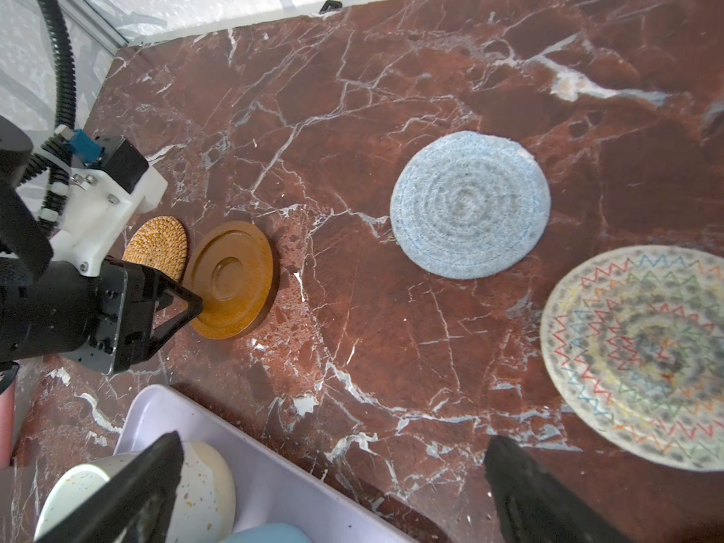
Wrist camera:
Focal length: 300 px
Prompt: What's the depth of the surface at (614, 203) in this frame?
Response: 21.1 cm

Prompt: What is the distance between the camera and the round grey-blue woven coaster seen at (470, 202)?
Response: 23.2 cm

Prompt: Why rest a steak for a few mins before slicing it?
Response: So it keeps more of its juices

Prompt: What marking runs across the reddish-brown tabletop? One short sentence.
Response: It has irregular white and grey marble-like veins.

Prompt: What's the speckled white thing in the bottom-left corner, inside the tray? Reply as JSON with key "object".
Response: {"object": "cup"}

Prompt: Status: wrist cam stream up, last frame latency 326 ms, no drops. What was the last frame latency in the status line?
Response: 326 ms

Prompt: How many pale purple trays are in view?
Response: Just one

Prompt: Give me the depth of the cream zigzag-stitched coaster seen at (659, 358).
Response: 18.1 cm

